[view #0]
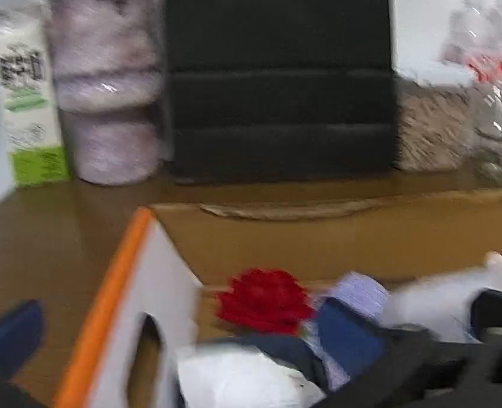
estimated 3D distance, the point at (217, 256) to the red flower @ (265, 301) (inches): 2.3
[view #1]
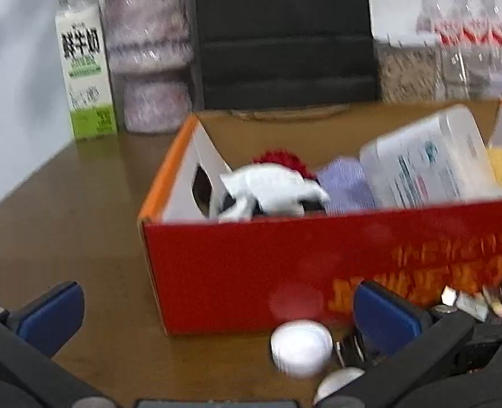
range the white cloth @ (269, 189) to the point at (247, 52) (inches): 15.5
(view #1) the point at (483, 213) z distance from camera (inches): 7.5
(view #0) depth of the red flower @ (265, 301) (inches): 10.3
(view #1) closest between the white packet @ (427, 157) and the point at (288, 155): white packet @ (427, 157)
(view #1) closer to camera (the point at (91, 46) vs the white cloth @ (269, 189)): white cloth @ (269, 189)
